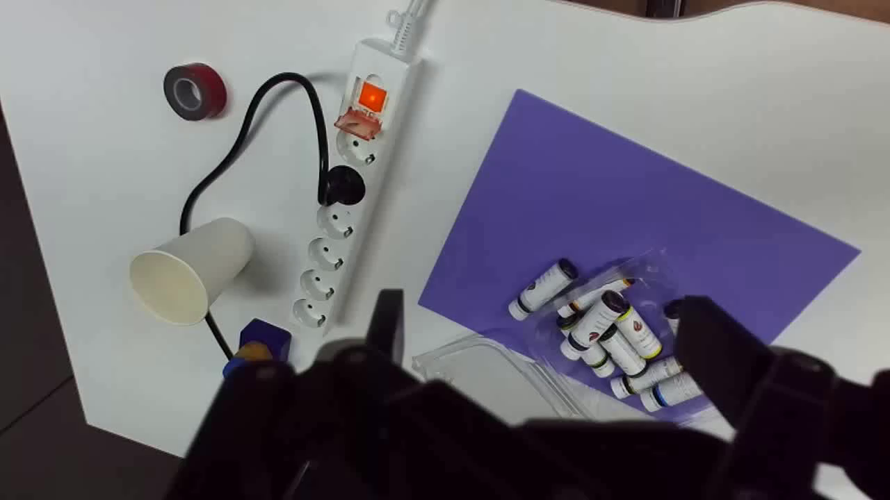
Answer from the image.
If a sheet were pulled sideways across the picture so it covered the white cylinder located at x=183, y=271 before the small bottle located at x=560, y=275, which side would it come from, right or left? Left
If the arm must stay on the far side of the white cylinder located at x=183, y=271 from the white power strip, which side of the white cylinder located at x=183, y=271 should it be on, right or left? Left
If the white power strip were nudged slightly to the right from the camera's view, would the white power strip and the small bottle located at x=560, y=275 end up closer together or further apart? Closer together
